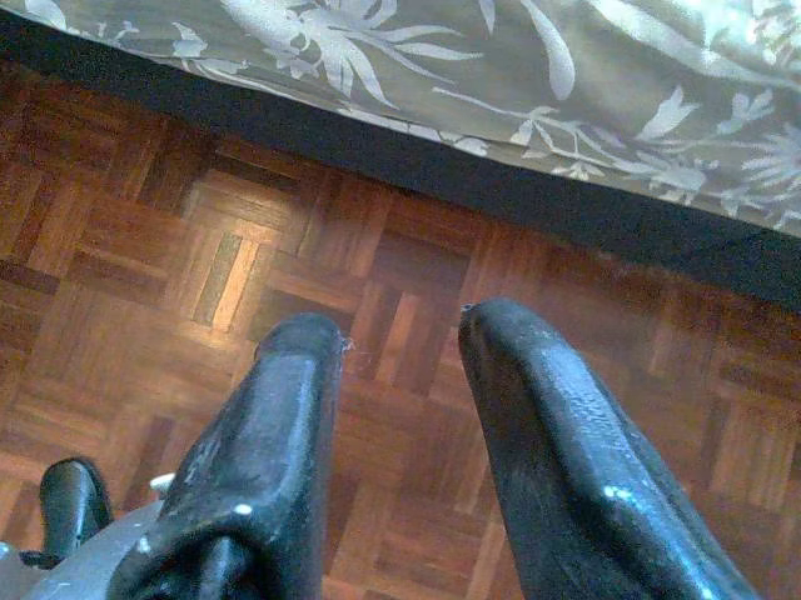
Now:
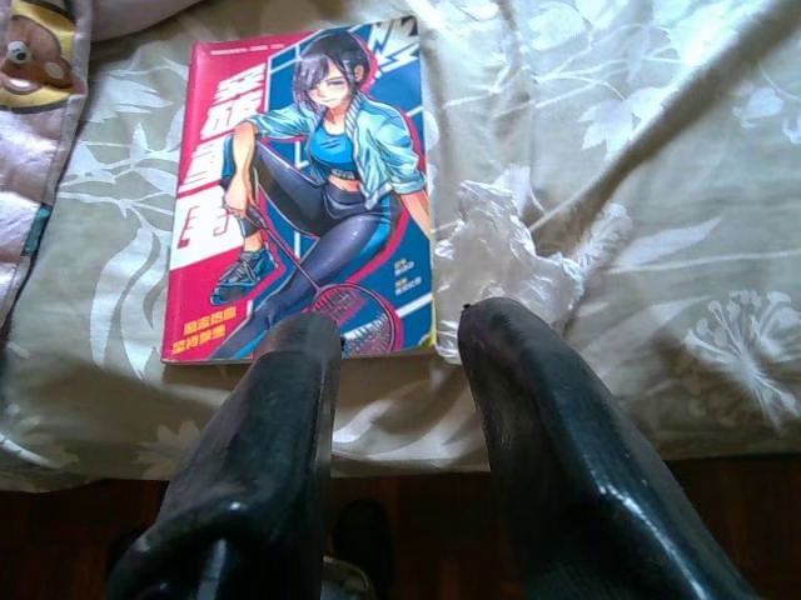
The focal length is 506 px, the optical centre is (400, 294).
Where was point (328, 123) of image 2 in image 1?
out of view
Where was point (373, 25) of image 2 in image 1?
out of view
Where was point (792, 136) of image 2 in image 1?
out of view
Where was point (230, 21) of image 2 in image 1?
out of view
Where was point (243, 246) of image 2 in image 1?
out of view
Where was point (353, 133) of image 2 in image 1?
out of view
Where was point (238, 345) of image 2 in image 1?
out of view
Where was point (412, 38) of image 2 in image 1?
out of view
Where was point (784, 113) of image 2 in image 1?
out of view
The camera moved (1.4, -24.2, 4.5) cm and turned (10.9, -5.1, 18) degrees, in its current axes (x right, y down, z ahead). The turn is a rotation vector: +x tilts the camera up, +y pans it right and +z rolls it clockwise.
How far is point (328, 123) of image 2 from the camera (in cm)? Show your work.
Match in image 1: out of view, so can't triangulate
Depth by eye ≈ 31.8 cm
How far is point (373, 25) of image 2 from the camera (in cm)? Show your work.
Match in image 1: out of view, so can't triangulate
Depth by eye ≈ 33.0 cm
